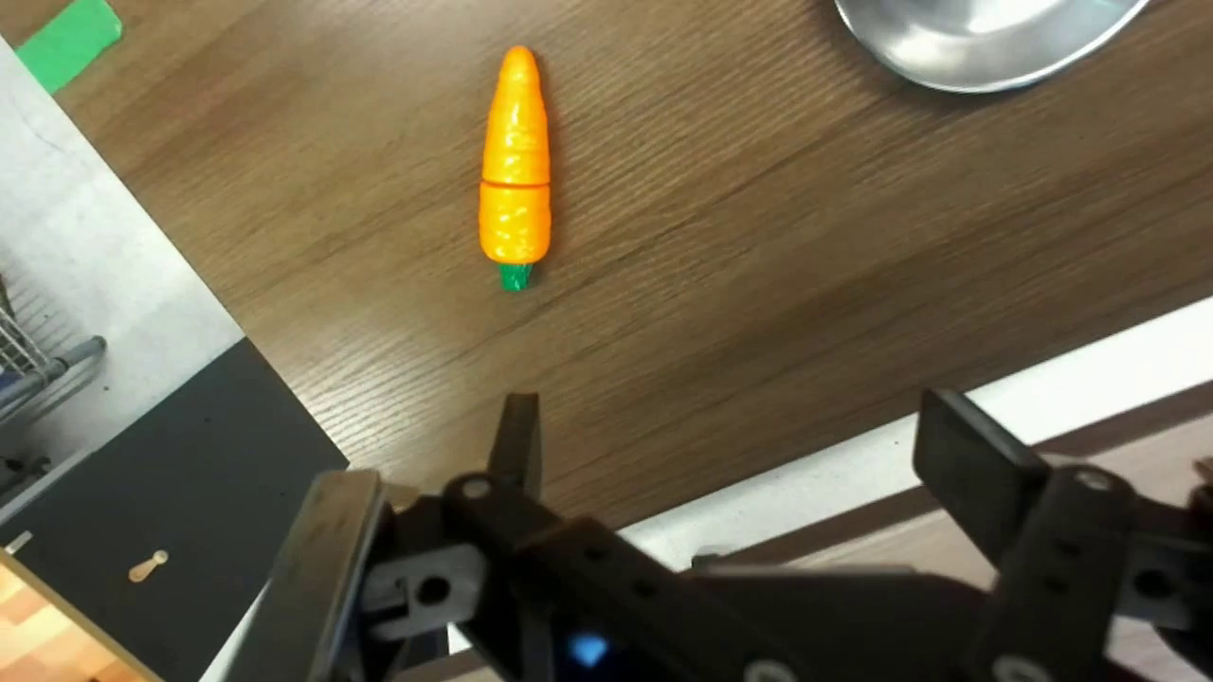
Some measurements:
Question: Sweeping sideways from the photo's centre, which direction gets you to the edge without ever passing the round silver pan near (967, 45), left or right?
Answer: left

Question: I want a half-size crop that excludes the part of the round silver pan near (967, 45). Which half do I discard, left or right?
Answer: right

